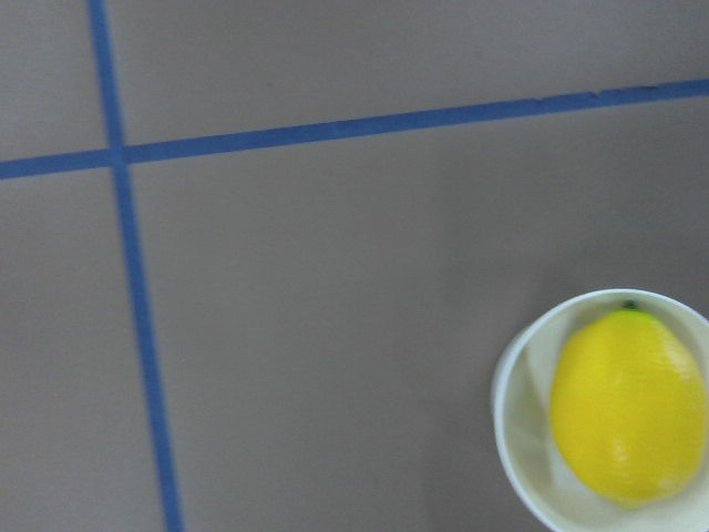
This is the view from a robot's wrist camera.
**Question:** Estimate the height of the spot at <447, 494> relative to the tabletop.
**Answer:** It's 0.000 m up.

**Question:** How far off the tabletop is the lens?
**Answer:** The camera is at 0.280 m.

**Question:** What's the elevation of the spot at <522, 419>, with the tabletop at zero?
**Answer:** Its height is 0.015 m.

